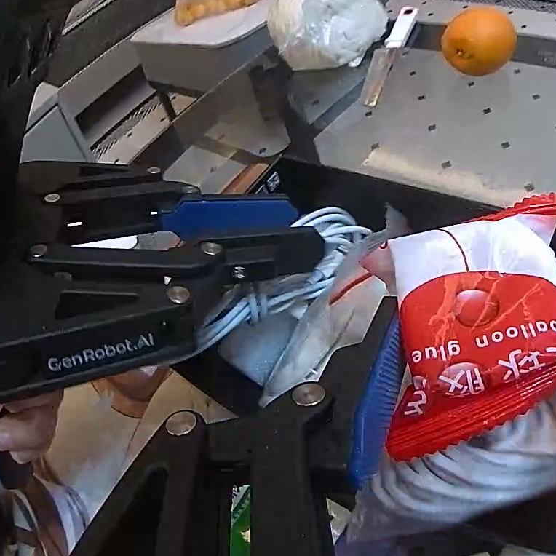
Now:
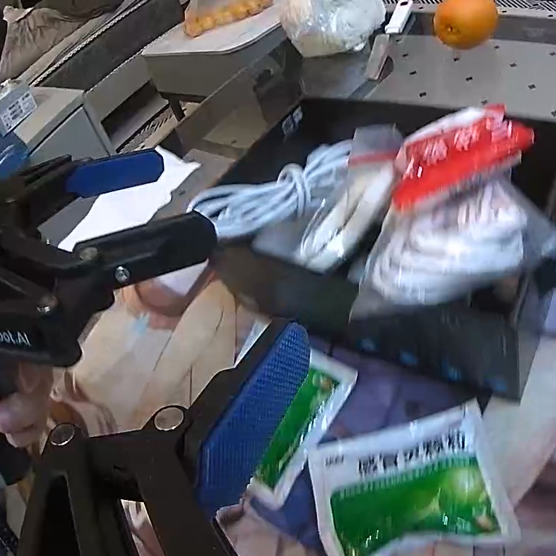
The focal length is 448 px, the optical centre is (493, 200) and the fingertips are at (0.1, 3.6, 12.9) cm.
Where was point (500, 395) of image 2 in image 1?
[514, 544]
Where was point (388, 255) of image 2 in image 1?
[400, 474]
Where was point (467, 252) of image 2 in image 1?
[499, 482]
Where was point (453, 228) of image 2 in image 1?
[485, 450]
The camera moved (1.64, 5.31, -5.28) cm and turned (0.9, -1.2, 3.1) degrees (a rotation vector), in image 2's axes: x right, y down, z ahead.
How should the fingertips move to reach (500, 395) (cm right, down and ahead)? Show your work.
In image 1: (514, 544)
Lens distortion: too large to triangulate
Estimated depth ≈ 18.9 cm
Right of the camera ≈ 0.3 cm
Down from the camera ≈ 8.8 cm
Offset = (right, down, depth) - fingertips = (0.3, 8.8, 18.9) - (0.1, 3.6, 12.9) = (0.2, 5.2, 6.0) cm
If I closed now, would that point be between the fingertips? no
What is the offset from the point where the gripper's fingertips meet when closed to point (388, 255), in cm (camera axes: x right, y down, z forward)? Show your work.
In image 1: (400, 474)
Lens distortion: too large to triangulate
Estimated depth ≈ 15.3 cm
Right of the camera = (x - centre x) × depth / focal length = (388 - 493) × 15.3 / 448 = -3.6 cm
Down from the camera = (y - centre y) × depth / focal length = (255 - 200) × 15.3 / 448 = 1.9 cm
Offset = (right, down, depth) - fingertips = (-3.6, 1.9, 15.3) - (0.1, 3.6, 12.9) = (-3.7, -1.7, 2.4) cm
If I closed now, would that point be between the fingertips? no
